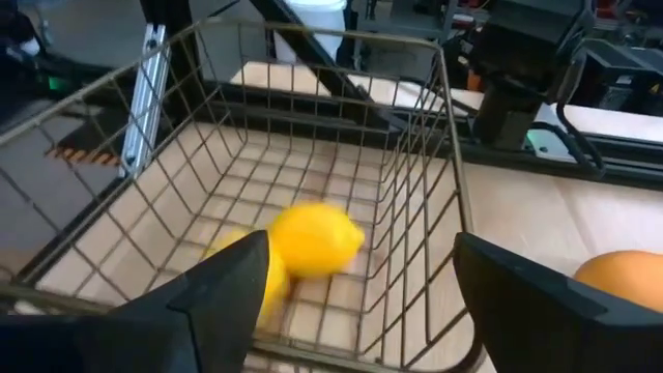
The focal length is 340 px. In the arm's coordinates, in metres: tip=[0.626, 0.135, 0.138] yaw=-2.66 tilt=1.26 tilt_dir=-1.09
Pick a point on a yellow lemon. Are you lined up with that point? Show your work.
Yellow lemon: at (315, 240)
Spot straight below the gripper: below the image
Gap right in the image ≈ -0.022 m
Gap up in the image ≈ 0.079 m
Image right, in the arm's axes = (cos(yaw), sin(yaw)) = (cos(-2.66), sin(-2.66)) = (-0.886, -0.463)
Image up, in the arm's axes = (-sin(yaw), cos(yaw)) = (0.463, -0.886)
Move = gap right × image right + gap up × image up = -0.022 × (-0.886, -0.463) + 0.079 × (0.463, -0.886) = (0.056, -0.060) m
New position = tip + move = (0.626, 0.135) + (0.056, -0.060) = (0.682, 0.075) m
Length of the move = √(0.056² + (-0.060)²) = 0.082 m
Lined up (within 0.02 m)? 0.082 ≥ 0.02, so no
